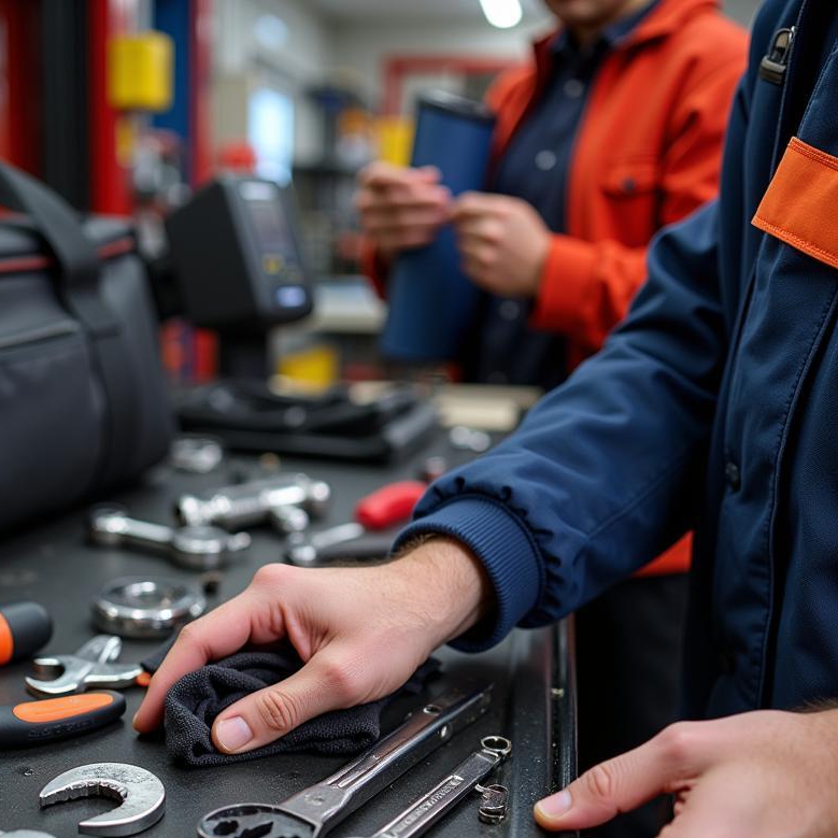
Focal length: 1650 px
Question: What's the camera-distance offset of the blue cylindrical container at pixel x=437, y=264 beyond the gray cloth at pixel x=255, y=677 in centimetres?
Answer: about 80 cm

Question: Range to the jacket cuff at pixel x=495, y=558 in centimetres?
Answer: about 96 cm

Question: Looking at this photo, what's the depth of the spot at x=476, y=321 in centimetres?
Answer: about 176 cm

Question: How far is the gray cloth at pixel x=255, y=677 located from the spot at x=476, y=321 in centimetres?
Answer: about 95 cm

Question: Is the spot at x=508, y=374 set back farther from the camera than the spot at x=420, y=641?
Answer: yes

